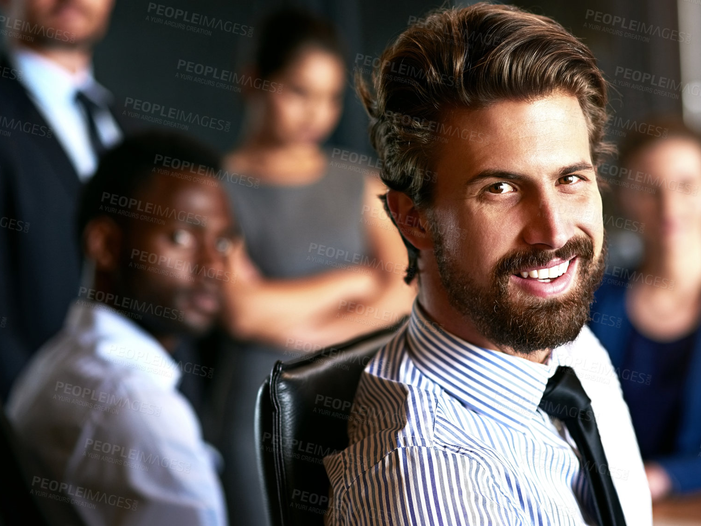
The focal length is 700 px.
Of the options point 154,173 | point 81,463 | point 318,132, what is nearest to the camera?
point 81,463

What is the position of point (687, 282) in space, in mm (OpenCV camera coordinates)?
(1294, 73, 2648)

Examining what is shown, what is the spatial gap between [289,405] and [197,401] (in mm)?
1823

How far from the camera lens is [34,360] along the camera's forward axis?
8.21 ft

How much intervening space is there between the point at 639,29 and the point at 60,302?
265 centimetres

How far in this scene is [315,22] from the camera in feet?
9.31

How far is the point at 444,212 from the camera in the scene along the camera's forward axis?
104cm

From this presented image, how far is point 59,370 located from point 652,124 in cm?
236

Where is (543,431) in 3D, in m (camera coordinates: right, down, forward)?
(0.29, 0.25, 1.03)

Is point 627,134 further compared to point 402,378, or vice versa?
point 627,134

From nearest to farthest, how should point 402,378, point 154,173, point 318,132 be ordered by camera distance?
point 402,378, point 154,173, point 318,132

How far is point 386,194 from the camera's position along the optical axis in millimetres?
1199

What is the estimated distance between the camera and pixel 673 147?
2.62 m

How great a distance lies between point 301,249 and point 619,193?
4.16ft

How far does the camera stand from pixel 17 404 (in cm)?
210

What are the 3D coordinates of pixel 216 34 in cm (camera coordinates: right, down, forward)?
(-55, -94, 288)

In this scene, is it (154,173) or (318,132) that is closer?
(154,173)

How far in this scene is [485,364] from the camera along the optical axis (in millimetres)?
1022

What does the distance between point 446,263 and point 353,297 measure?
1.73 metres

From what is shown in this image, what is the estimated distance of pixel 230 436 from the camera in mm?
2750

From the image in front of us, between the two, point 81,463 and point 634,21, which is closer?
point 81,463

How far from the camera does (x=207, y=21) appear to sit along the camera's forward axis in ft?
9.43

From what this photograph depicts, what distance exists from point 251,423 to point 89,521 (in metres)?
0.74
